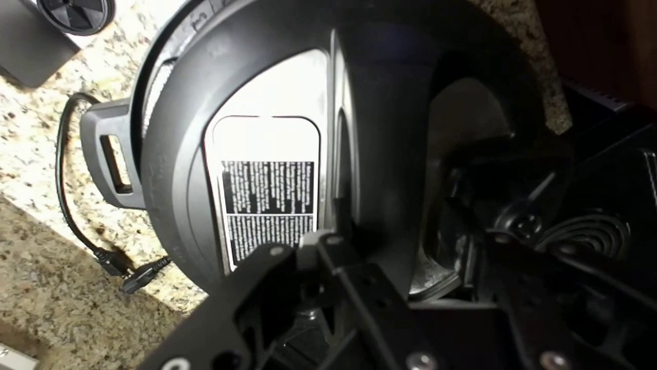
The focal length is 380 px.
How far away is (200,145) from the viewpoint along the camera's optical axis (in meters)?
0.165

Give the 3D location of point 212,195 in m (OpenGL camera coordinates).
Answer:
(-0.056, -0.004, -0.177)

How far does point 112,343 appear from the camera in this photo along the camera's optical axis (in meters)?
0.450

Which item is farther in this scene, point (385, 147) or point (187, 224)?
point (187, 224)

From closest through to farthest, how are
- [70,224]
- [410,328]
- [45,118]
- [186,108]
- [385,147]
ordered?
[410,328] → [385,147] → [186,108] → [45,118] → [70,224]

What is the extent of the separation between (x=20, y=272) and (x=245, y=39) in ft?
1.394

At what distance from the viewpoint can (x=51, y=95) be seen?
38.4 centimetres

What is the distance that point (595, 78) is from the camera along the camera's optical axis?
1285 mm

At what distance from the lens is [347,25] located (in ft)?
0.461

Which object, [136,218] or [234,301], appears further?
[136,218]

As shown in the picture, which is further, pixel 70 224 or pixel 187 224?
pixel 70 224

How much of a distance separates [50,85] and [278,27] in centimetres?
35.4

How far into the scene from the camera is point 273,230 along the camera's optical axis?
7.33 inches

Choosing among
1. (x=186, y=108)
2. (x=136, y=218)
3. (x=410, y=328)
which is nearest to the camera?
(x=410, y=328)

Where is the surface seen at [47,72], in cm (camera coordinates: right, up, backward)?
(-28.2, 11.3, -37.6)

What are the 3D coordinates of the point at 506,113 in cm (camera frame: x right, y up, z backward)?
(8.1, 3.3, -17.4)

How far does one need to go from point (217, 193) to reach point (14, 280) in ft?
1.207

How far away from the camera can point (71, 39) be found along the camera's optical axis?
48.6 cm

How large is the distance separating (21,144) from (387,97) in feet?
1.471

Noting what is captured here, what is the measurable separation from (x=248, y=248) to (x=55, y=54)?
1.433 feet

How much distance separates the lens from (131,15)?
1.162ft

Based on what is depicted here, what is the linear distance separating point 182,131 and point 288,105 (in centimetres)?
4.8

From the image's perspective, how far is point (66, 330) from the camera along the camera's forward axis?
1.358 feet
